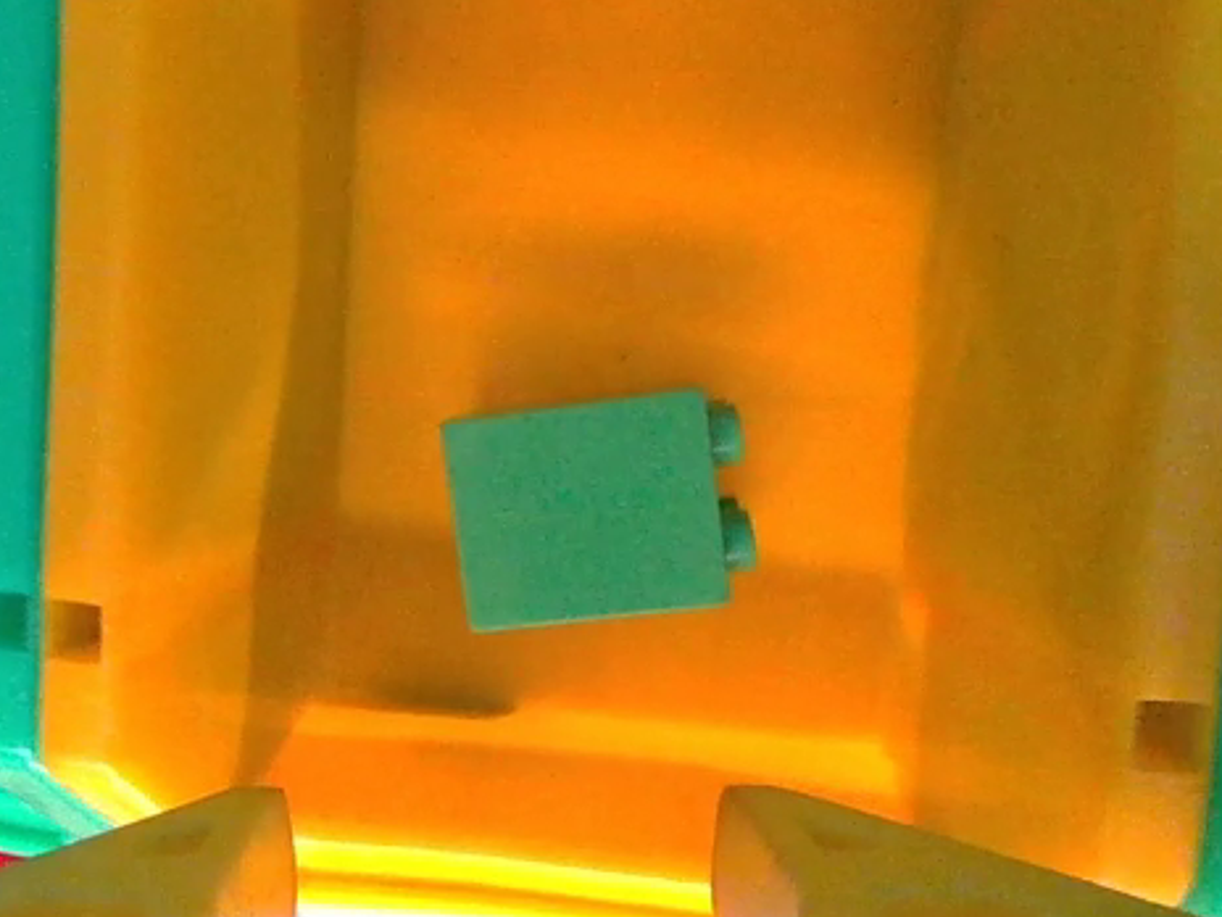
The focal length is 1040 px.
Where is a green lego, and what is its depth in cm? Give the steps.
Pixel: (591, 517)
Endpoints: (457, 529), (718, 495)
Size in pixels = √((718 - 457)² + (529 - 495)²) = 263 px
Physical size ≈ 3.8 cm
Depth = focal length × physical size / size in pixels = 1040 × 3.8 / 263 = 15.0 cm
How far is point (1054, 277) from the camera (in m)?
0.128
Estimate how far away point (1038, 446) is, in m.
0.129
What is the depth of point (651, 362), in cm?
18.3
